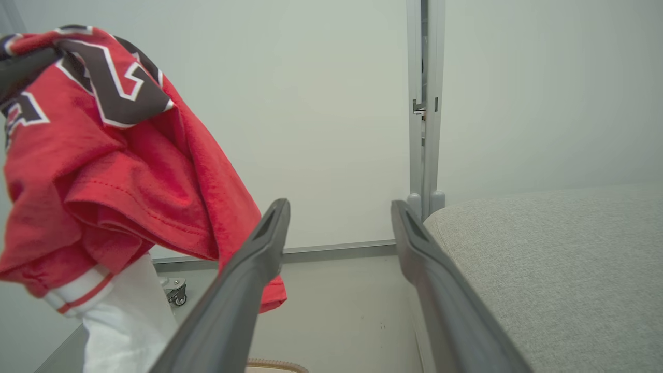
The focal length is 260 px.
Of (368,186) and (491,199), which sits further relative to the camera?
(368,186)

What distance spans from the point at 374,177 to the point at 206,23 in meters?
0.564

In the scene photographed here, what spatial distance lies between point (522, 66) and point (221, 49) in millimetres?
717

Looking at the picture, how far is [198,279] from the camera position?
87.4 centimetres

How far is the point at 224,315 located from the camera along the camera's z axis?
6.2 centimetres

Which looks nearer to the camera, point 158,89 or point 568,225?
point 158,89

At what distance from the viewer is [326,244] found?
2.705 ft

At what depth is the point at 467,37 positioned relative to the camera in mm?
567

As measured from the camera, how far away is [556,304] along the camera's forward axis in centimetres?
24.5

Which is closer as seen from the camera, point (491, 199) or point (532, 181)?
point (491, 199)

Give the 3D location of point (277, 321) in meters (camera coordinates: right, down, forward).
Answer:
(-0.143, 0.364, 0.678)

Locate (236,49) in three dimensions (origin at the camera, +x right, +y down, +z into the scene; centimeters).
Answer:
(-22.6, -32.7, 60.0)

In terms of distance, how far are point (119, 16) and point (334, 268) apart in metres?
0.888

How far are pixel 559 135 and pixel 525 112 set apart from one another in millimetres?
120

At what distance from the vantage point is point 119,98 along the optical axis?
0.466 ft

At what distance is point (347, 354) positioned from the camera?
1.876 ft

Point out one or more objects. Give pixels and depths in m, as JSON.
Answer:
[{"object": "seat", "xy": [559, 259], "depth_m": 0.288}, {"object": "jersey", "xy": [104, 182], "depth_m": 0.127}]

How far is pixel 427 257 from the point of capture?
0.261 ft
